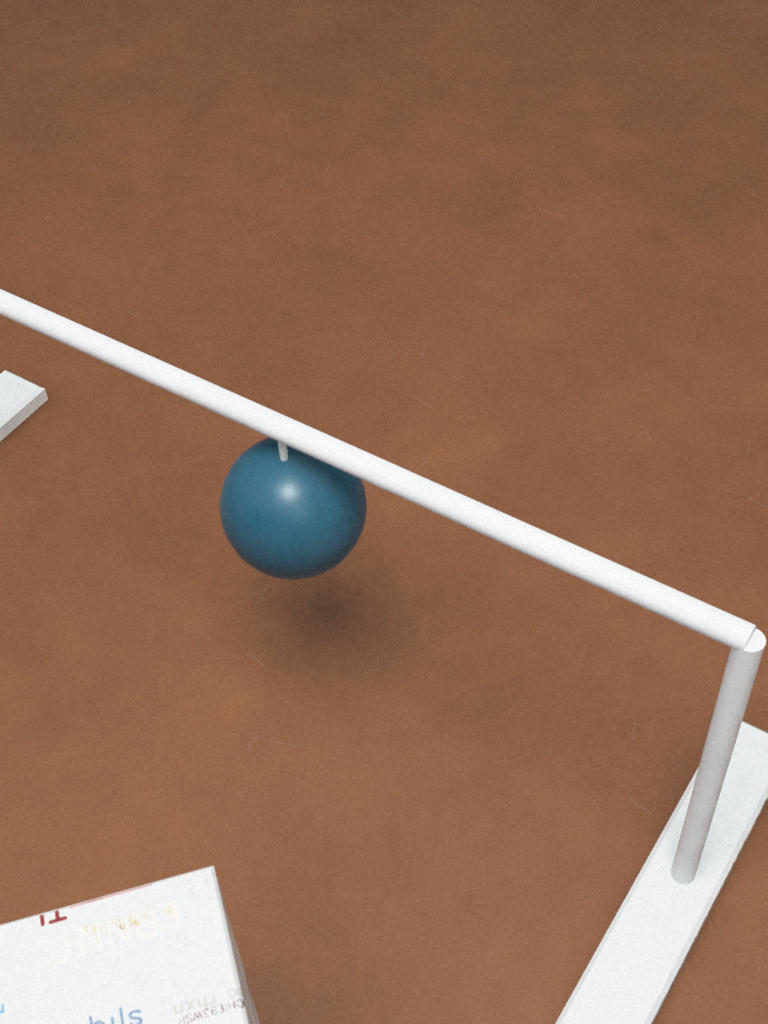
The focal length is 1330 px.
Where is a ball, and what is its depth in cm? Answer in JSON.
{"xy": [291, 512], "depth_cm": 48.8}
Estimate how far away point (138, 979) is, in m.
0.286
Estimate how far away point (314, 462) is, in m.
0.495
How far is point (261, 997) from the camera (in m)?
0.519
